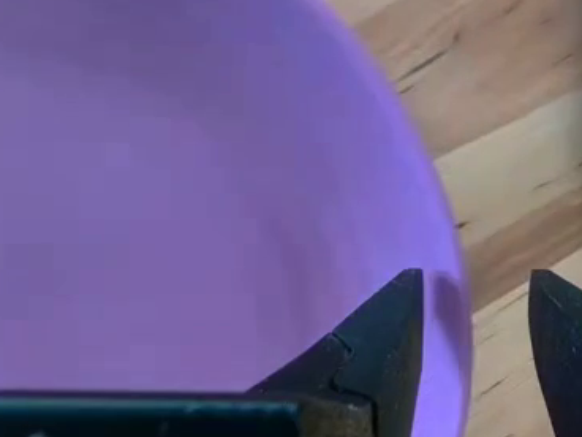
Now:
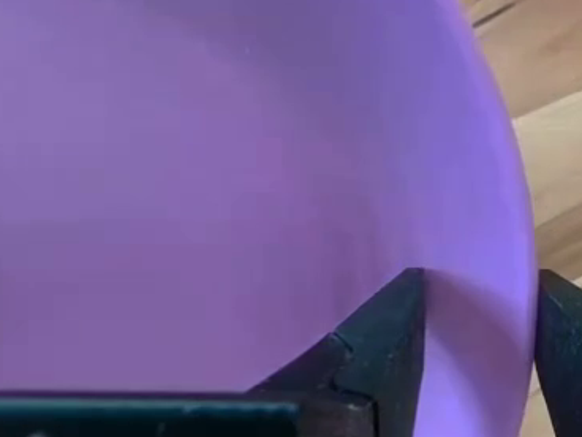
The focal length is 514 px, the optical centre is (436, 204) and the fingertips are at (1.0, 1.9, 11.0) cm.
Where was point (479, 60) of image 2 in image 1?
[397, 102]
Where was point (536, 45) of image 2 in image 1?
[465, 87]
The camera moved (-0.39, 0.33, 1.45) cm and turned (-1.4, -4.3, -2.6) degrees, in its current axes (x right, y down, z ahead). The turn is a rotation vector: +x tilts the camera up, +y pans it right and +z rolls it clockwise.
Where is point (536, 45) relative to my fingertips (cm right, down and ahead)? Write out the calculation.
Same point in image 1: (465, 87)
Lens distortion: small
Without the rotation = (465, 87) rotated by (1.4, 4.3, 2.6) degrees = (510, 75)
Parallax in y = 75 - 45 = 30 px
Pixels from centre = 75 - 204 = -129 px
Depth = (focal length * move down - pixels from centre * move ahead) / parallax = (514 * 0.33 - (-129) * 1.45) / 30 = (169.62 - (-187.05)) / 30 = 356.67 / 30 = 11.9 cm
Right of the camera = (x - centre x) * depth / focal length = (536 - 436) * 11.9 / 514 = 2.3 cm
Down from the camera = (y - centre y) * depth / focal length = (45 - 204) * 11.9 / 514 = -3.7 cm
From the fingertips = (right, down, depth) - fingertips = (2.3, -3.7, 11.9) - (1.0, 1.9, 11.0) = (1.3, -5.6, 0.9) cm
If I closed now, would that point be between the fingertips? no
